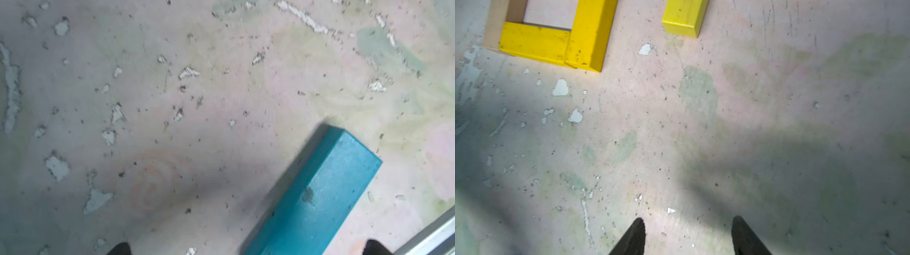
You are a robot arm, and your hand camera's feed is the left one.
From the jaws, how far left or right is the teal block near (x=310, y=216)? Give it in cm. Right: 3 centimeters
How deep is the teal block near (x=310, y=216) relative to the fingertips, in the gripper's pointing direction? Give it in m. 0.03 meters
